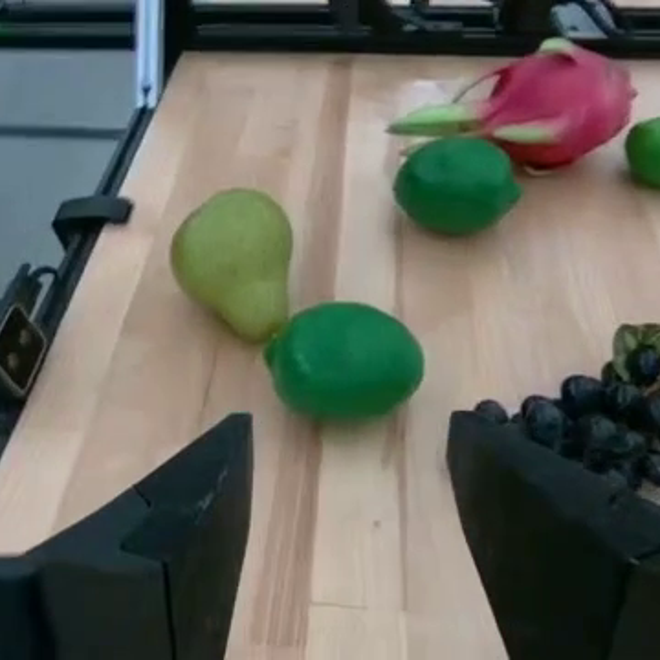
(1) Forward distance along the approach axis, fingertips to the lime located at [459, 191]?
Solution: 12.4 inches.
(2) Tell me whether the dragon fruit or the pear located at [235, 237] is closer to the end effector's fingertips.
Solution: The pear.
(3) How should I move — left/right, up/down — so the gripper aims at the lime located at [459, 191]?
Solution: Right 4.0 inches; up 0.2 inches.
